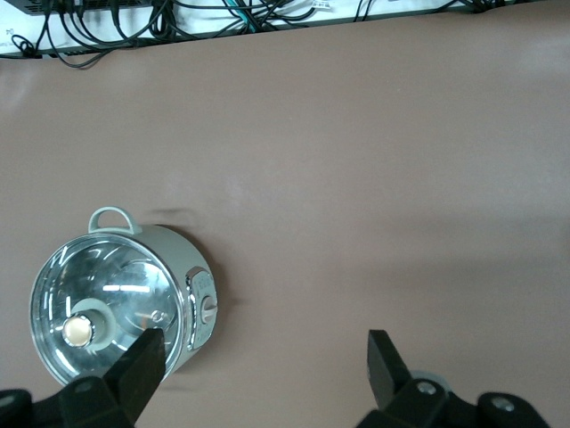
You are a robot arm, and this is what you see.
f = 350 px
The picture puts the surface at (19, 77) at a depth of 65 centimetres.
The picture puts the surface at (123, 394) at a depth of 12 centimetres.
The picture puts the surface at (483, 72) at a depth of 53 centimetres.
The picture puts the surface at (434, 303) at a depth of 55 centimetres.
